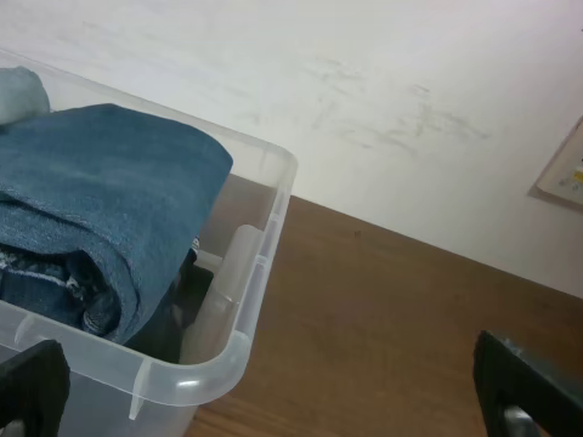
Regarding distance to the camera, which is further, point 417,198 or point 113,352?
point 417,198

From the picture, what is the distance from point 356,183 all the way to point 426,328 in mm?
252

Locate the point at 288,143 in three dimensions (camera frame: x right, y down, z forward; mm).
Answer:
(-6, -114, 604)

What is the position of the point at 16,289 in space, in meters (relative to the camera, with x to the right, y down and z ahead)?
(-0.125, 0.032, 0.167)

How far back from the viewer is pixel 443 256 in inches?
25.11

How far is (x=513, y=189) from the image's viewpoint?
0.613 m

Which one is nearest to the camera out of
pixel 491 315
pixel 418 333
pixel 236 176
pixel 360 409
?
pixel 360 409

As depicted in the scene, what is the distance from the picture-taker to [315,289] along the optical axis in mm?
438

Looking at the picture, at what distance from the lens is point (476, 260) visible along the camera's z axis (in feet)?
2.192

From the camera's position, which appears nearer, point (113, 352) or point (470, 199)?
point (113, 352)

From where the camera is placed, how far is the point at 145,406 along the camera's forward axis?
12.8 cm

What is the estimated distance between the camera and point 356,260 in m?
0.529

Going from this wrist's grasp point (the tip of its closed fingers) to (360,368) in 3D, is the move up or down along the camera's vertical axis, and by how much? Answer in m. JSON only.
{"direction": "down", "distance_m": 0.100}

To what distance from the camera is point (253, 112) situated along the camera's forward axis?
586mm

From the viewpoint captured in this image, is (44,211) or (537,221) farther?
(537,221)

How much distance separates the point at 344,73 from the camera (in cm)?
55.4

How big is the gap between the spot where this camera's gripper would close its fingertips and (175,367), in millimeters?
43

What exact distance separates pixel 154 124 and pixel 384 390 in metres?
0.301

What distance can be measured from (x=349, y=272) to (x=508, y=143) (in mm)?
304

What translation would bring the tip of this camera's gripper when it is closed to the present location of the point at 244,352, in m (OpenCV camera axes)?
(-0.008, 0.014, 0.047)

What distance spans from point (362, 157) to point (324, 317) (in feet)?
0.947

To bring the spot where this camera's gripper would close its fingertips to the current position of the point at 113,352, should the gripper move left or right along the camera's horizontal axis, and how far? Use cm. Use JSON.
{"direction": "left", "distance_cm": 4.7}

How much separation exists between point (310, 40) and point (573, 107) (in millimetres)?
362

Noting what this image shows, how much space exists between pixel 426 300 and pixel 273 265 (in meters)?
0.201

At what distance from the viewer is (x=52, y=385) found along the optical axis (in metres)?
0.079

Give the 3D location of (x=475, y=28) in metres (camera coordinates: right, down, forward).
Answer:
(0.233, -0.242, 0.521)

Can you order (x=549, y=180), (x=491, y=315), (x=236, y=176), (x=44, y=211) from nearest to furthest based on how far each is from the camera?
(x=44, y=211) → (x=236, y=176) → (x=491, y=315) → (x=549, y=180)
